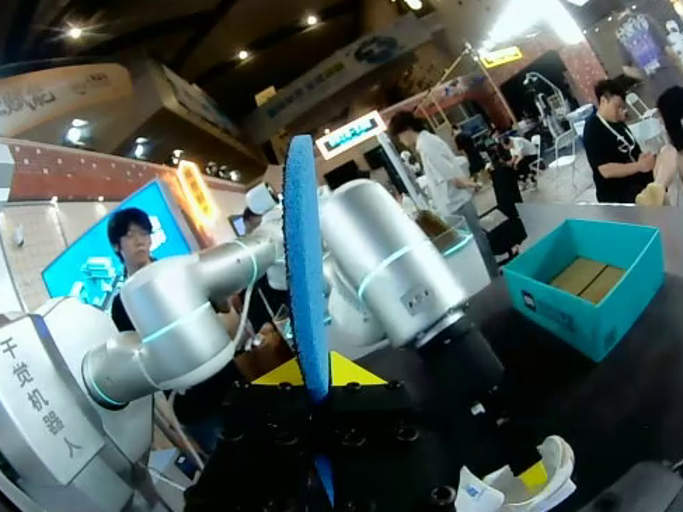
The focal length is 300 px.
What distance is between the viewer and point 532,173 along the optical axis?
12.615 feet

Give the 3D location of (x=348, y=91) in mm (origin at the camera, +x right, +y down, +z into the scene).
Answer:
(205, -3590, 5773)

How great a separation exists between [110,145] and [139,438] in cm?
409.8

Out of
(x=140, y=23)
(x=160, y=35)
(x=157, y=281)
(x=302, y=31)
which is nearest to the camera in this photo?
(x=157, y=281)

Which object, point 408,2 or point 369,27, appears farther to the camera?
point 369,27

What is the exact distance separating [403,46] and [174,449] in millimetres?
6998

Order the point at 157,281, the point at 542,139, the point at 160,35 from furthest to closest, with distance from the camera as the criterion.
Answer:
the point at 542,139
the point at 160,35
the point at 157,281

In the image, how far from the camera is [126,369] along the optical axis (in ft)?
1.130

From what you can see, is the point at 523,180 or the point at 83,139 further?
the point at 523,180

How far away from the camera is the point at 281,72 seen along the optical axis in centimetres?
560.2

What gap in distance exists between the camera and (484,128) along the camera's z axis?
17.618 ft

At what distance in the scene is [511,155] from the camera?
12.867 ft

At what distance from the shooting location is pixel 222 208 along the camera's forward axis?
536.2cm

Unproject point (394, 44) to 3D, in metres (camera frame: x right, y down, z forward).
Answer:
(1.229, -4.486, 5.053)

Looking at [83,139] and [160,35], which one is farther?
[160,35]

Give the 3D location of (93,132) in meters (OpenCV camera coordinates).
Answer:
(-3.186, -1.585, 2.551)

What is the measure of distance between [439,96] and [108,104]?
250.00 inches

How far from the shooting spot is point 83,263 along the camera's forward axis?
117.7 centimetres

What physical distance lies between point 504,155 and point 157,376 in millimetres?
5274

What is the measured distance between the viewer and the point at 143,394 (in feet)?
1.221

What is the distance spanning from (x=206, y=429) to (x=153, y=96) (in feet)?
14.579

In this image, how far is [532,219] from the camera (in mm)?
1563

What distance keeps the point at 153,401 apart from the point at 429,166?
6.394ft
